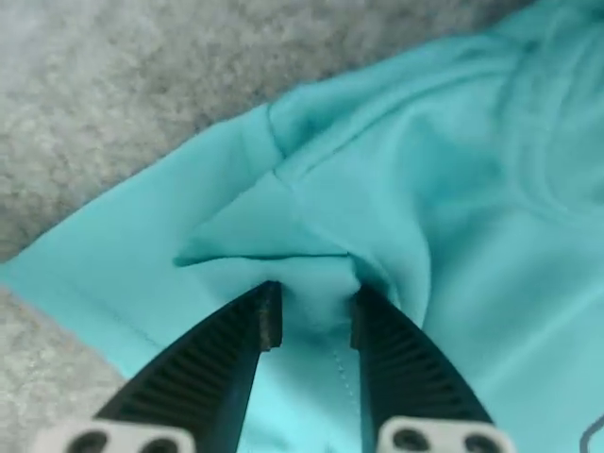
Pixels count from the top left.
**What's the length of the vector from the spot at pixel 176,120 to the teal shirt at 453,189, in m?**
Around 0.067 meters.

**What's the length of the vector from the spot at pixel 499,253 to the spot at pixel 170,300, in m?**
Around 0.093 meters.

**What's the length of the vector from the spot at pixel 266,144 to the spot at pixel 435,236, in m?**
Around 0.048 meters.

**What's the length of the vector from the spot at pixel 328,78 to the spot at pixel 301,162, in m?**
Around 0.019 meters.

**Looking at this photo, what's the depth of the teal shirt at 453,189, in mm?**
About 101 millimeters from the camera.

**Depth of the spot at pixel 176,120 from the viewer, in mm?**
I'd say 99 millimeters.

